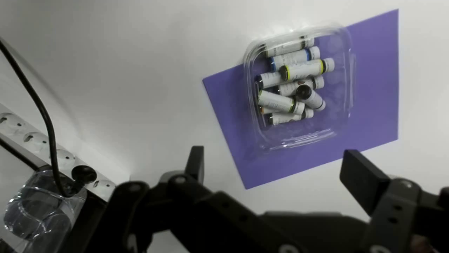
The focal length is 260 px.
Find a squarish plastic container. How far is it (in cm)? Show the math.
Position in the image: (333, 101)
Endpoints: (248, 97), (354, 78)
Apparent size = sqrt((354 - 248)**2 + (97 - 78)**2) = 108 px
Actual size ~ 18.9 cm
Distance = focal length * actual size / apparent size = 260 * 18.9 / 108 = 45.5 cm
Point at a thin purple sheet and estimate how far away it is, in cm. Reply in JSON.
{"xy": [377, 80], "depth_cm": 46.0}
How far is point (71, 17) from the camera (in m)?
0.354
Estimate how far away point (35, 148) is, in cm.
41.7
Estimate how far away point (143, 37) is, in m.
0.377
